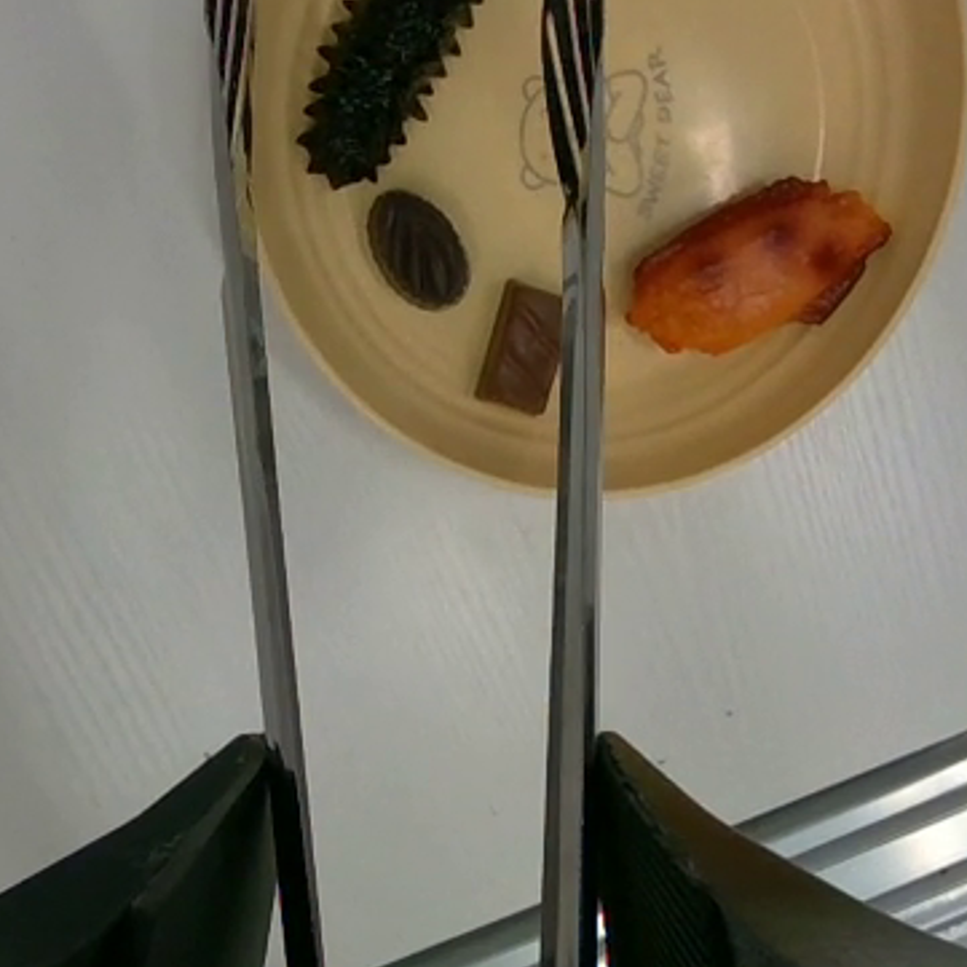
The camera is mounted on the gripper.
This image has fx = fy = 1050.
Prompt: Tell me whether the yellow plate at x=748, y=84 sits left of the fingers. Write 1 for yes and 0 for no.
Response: 0

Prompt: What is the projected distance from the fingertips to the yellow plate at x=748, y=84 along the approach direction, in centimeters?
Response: 22.7

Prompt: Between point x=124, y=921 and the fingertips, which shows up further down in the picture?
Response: point x=124, y=921

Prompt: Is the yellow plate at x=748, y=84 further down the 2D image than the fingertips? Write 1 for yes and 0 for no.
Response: 0

